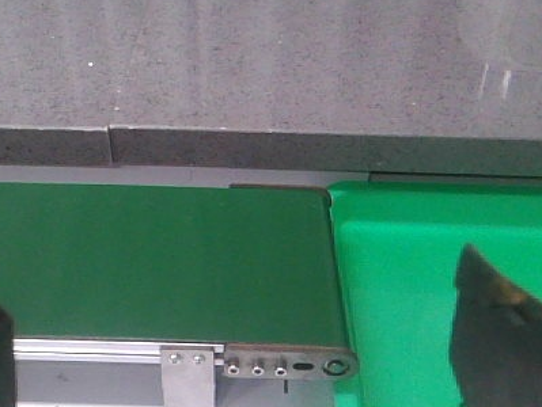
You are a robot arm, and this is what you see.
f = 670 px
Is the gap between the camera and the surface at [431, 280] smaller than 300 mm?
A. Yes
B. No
B.
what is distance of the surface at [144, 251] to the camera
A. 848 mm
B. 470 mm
B.
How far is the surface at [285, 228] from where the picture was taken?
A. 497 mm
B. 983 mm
A.
